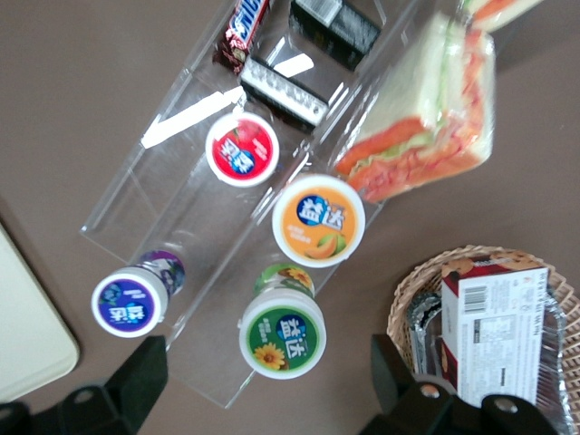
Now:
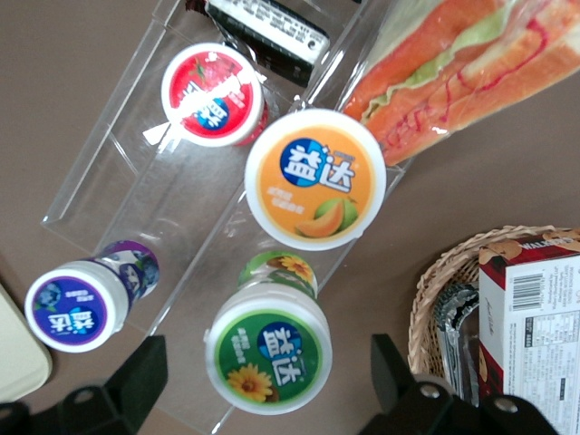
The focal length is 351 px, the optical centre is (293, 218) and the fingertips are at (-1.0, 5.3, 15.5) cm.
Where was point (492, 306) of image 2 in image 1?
[450, 311]
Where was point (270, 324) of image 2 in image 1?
[285, 316]
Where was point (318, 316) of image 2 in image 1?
[317, 312]
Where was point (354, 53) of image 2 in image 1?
[347, 117]
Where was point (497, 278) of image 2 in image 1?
[454, 288]
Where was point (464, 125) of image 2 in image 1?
[420, 183]
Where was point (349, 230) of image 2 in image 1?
[340, 254]
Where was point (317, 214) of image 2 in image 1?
[319, 243]
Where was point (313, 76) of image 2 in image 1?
[315, 132]
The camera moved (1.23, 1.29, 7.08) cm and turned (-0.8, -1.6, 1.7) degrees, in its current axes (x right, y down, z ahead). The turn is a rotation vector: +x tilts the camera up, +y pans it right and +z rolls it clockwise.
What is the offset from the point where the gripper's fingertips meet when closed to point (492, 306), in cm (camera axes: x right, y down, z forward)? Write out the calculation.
Same point in image 1: (450, 311)
Lens distortion: small
With the camera's turn undone = (450, 311) rotated by (0.8, 1.6, -1.7) degrees = (464, 302)
Shift in x = 464 - 492 = -28 px
Pixels from centre = 464 - 293 = 171 px
Depth = (focal length * move right - pixels from centre * move ahead) / shift = (351 * 1.23 - 171 * 7.08) / (-28) = (431.73 - 1210.68) / (-28) = -778.95 / (-28) = 27.8 cm
Right of the camera ≈ 15.9 cm
Down from the camera ≈ 7.1 cm
Offset = (right, down, depth) - fingertips = (15.9, 7.1, 27.8) - (-1.0, 5.3, 15.5) = (16.9, 1.8, 12.3) cm
Between the fingers? no
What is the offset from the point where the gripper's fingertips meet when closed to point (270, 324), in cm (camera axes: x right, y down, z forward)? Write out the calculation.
Same point in image 1: (285, 316)
Lens distortion: small
With the camera's turn undone = (285, 316) rotated by (0.8, 1.6, -1.7) degrees = (298, 311)
Shift in x = 298 - 270 = 28 px
Pixels from centre = 298 - 293 = 5 px
Depth = (focal length * move right - pixels from centre * move ahead) / shift = (351 * 1.23 - 5 * 7.08) / 28 = (431.73 - 35.4) / 28 = 396.33 / 28 = 14.2 cm
Right of the camera = (x - centre x) * depth / focal length = (270 - 293) * 14.2 / 351 = -0.9 cm
Down from the camera = (y - centre y) * depth / focal length = (324 - 218) * 14.2 / 351 = 4.3 cm
Offset = (right, down, depth) - fingertips = (-0.9, 4.3, 14.2) - (-1.0, 5.3, 15.5) = (0.1, -1.0, -1.3) cm
Between the fingers? maybe
